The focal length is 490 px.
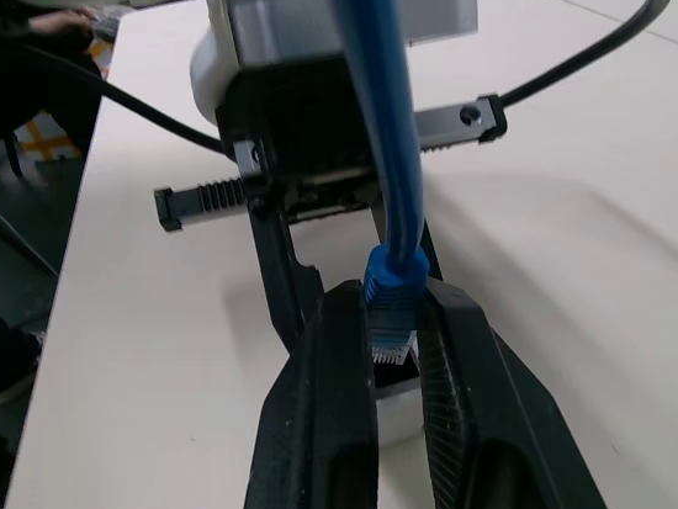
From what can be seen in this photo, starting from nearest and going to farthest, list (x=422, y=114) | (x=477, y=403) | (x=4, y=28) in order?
(x=477, y=403), (x=422, y=114), (x=4, y=28)

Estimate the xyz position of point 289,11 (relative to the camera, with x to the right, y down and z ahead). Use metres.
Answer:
(-0.009, -0.046, 0.091)

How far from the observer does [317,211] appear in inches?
5.99

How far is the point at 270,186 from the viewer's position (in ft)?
0.408

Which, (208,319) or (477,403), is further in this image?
(208,319)

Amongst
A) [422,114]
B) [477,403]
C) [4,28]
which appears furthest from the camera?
[4,28]

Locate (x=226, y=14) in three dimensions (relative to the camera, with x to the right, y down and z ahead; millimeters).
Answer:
(-21, -46, 91)

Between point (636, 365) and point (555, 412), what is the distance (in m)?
0.119

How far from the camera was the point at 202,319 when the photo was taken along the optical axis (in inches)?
7.70

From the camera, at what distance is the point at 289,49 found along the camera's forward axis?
95 millimetres

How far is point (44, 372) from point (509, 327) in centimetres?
18.0

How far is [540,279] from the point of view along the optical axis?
191mm

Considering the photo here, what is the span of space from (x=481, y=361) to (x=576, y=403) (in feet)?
0.349

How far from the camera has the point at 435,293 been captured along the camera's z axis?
0.083 metres

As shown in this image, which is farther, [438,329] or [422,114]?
[422,114]

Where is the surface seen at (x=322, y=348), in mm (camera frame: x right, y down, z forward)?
(-2, 14, 71)

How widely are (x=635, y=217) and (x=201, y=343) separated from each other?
190 mm

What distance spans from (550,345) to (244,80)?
5.26 inches

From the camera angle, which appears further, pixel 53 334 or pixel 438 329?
pixel 53 334

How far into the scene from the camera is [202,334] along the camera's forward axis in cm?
19.1

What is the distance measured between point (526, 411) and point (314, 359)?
0.029 meters

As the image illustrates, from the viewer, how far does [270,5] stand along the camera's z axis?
90 mm

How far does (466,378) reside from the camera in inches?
2.58
